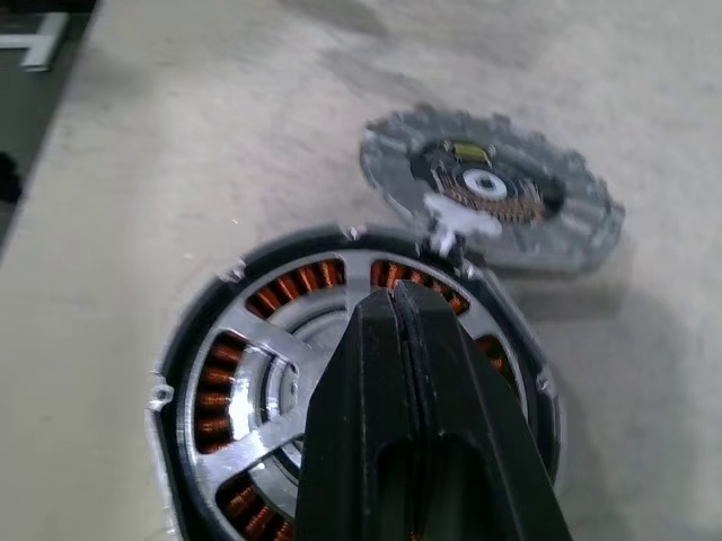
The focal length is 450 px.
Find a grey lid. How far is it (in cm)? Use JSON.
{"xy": [522, 197], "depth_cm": 15.8}
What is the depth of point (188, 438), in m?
0.097
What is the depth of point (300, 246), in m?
0.123
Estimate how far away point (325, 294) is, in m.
0.120
